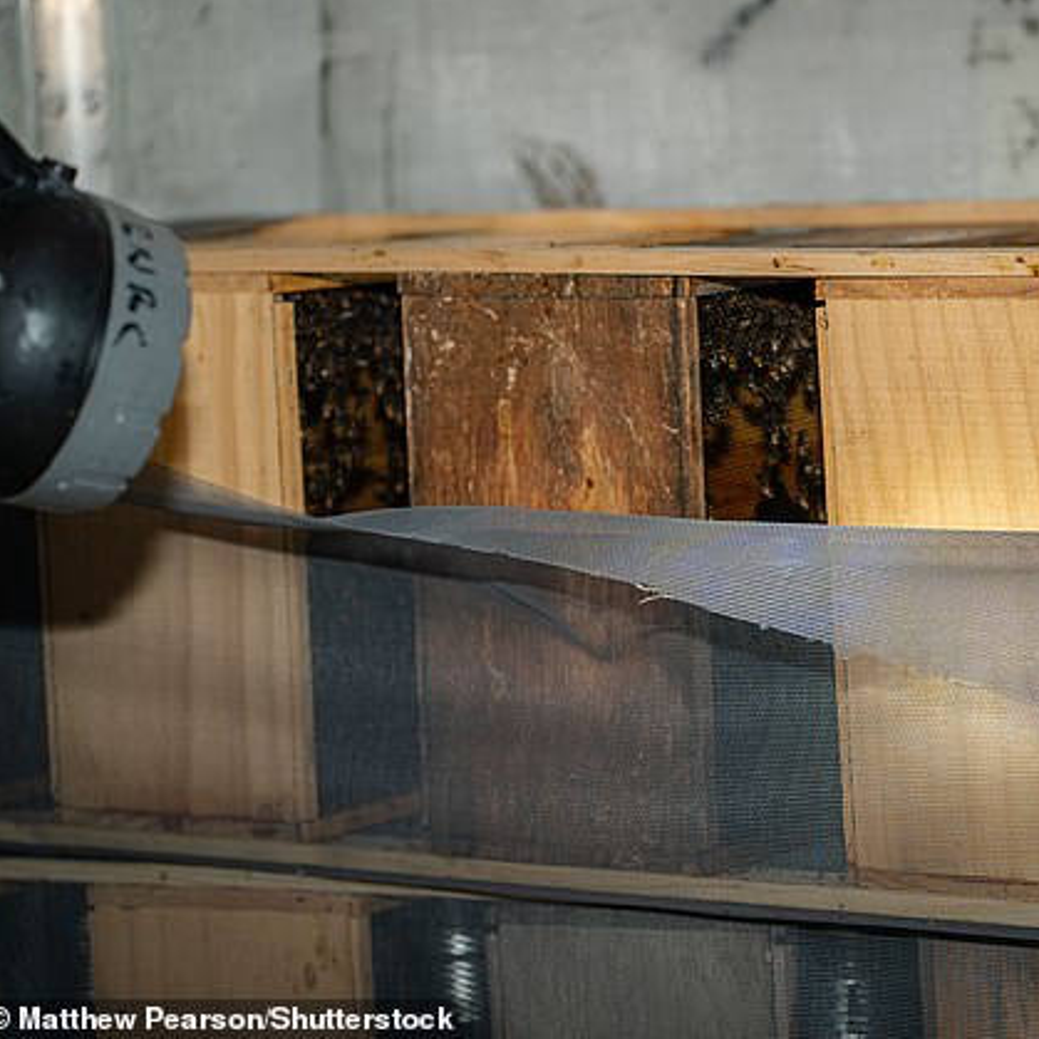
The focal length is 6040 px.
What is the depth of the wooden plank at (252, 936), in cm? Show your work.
Edge pixels: (90, 943), (371, 943)
Real size ≈ 11.2 cm
Size in pixels = 371 - 90 = 281 px
Depth = focal length · real size / size in pixels = 6040 · 11.2 / 281 = 240.7 cm
